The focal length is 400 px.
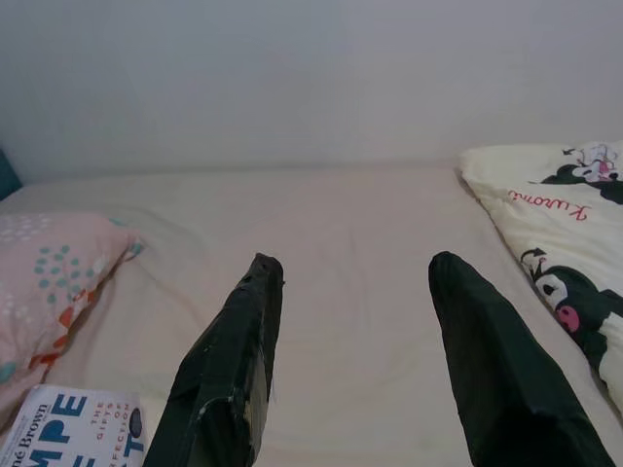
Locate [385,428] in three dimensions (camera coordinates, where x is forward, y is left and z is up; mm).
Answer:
(493, -90, -244)

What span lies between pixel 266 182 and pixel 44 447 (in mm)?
670

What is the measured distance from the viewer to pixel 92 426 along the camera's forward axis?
1.617ft

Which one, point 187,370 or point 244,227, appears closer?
point 187,370

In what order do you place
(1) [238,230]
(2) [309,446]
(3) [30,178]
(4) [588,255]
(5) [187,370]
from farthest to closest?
(3) [30,178] → (1) [238,230] → (4) [588,255] → (2) [309,446] → (5) [187,370]

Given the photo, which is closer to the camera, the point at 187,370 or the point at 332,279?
the point at 187,370

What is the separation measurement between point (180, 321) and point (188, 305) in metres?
0.035

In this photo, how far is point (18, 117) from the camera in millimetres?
986

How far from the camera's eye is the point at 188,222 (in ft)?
2.860

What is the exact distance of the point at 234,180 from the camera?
1008 millimetres

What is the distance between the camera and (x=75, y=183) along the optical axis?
1042 millimetres

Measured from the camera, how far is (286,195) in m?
0.939

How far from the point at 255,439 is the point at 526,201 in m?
0.832

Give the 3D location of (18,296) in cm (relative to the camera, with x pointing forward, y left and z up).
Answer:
(55.9, 41.4, -9.0)

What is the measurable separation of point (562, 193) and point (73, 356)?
36.41 inches

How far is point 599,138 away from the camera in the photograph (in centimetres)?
102.2

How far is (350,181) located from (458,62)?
36.5 cm

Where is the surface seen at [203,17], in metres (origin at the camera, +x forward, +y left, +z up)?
(0.867, 0.238, 0.469)

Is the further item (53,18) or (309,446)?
(53,18)

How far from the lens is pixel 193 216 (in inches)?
35.04

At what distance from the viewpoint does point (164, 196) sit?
963 mm

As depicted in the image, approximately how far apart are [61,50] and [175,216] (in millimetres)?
460

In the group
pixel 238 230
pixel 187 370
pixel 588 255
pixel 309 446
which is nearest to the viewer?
pixel 187 370
